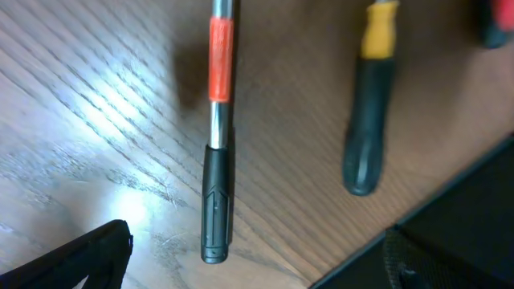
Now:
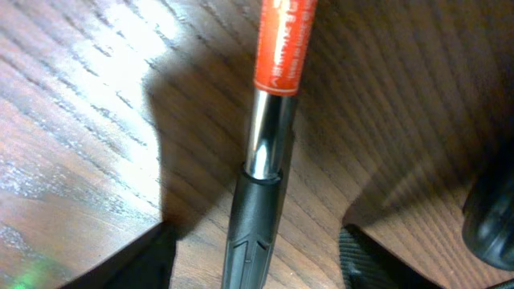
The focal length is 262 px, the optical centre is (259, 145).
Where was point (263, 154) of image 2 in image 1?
[217, 134]
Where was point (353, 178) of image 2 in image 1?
[274, 151]
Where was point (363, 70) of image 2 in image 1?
[264, 88]
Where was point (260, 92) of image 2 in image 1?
[212, 100]
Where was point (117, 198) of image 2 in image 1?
[133, 176]
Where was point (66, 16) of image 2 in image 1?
[116, 71]
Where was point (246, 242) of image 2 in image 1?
[213, 193]
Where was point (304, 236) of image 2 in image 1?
[253, 196]
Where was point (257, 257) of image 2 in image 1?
[221, 204]
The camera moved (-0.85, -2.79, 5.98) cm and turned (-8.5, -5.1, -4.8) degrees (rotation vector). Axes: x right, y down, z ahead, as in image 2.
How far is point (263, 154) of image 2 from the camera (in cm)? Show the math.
Same point in image 1: (217, 134)
Lens distortion: small
Without the rotation = (217, 134) rotated by (8.5, 5.1, 4.8) degrees = (243, 92)
Disparity in y = 92 - 154 = -62 px
Pixels from centre = 92 - 145 = -53 px
Depth = (focal length * move down - pixels from centre * move ahead) / disparity = (262 * (-2.79) - (-53) * 5.98) / (-62) = (-730.98 - (-316.94)) / (-62) = -414.04 / (-62) = 6.7 cm
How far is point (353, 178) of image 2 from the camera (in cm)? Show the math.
Same point in image 1: (274, 151)
Lens distortion: small
Without the rotation = (274, 151) rotated by (8.5, 5.1, 4.8) degrees = (299, 114)
Disparity in y = 114 - 178 = -64 px
Pixels from centre = 114 - 145 = -31 px
Depth = (focal length * move down - pixels from centre * move ahead) / disparity = (262 * (-2.79) - (-31) * 5.98) / (-64) = (-730.98 - (-185.38)) / (-64) = -545.6 / (-64) = 8.5 cm
